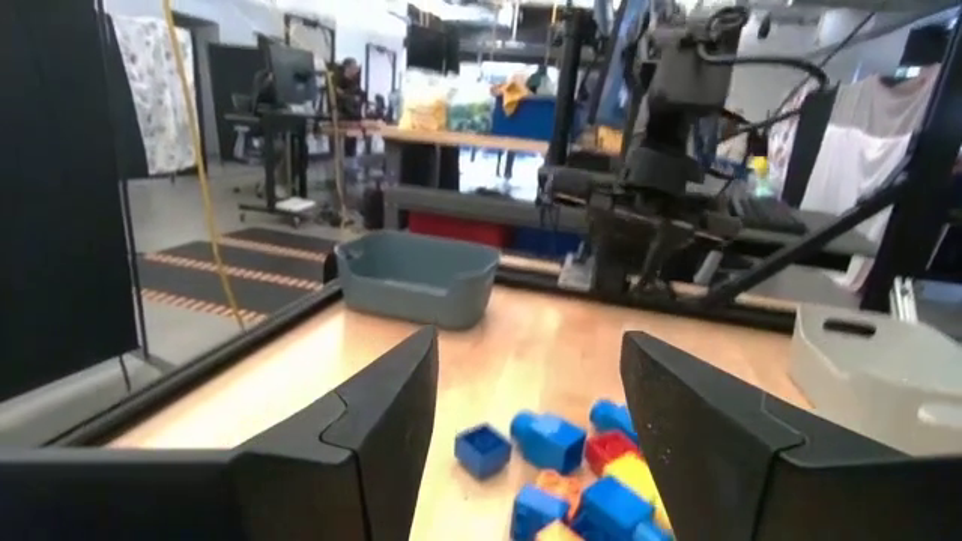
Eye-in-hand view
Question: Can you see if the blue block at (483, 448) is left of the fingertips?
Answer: Yes.

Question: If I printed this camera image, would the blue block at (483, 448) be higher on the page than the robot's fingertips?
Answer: No.

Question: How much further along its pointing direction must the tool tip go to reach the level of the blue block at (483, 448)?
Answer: 19.7 centimeters from the fingertips.

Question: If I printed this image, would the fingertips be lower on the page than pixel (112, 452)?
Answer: No.

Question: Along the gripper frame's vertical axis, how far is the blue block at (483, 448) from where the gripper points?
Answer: Move the gripper 18.7 centimeters down.

